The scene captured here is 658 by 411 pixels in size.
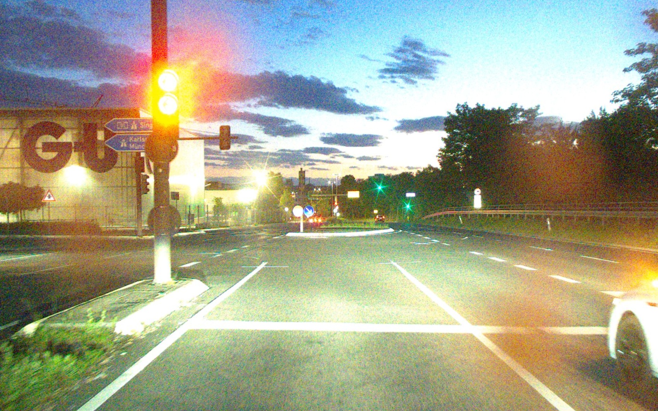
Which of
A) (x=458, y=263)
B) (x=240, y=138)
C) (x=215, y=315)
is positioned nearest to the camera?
(x=215, y=315)

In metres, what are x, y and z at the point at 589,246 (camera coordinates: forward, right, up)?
(27.52, 11.18, -1.70)

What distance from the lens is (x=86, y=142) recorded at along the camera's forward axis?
66.9m

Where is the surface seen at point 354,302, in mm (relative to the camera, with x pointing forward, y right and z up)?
(10677, 425, -1528)

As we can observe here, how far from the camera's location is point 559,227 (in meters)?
39.4

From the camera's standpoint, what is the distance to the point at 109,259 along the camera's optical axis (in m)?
21.6

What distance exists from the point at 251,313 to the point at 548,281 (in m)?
7.49

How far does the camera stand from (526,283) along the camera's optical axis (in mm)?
13573

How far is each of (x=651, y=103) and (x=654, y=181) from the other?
4.39 m

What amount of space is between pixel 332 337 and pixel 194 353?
170cm

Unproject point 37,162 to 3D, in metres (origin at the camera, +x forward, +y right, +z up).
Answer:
(66.96, -29.69, 4.11)

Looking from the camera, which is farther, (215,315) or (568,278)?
(568,278)

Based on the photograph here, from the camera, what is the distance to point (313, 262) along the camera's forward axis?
733 inches

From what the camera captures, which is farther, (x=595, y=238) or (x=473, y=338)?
(x=595, y=238)

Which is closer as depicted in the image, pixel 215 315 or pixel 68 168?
pixel 215 315

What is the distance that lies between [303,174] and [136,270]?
21548mm

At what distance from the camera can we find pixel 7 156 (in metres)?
67.0

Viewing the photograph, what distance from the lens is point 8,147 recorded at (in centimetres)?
6717

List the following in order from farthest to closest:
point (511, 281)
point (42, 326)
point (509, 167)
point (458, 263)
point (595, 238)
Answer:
1. point (509, 167)
2. point (595, 238)
3. point (458, 263)
4. point (511, 281)
5. point (42, 326)

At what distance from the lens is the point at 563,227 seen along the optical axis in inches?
1539

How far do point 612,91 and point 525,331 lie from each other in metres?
29.5

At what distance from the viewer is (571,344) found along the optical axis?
24.3ft

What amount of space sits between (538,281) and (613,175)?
3092cm
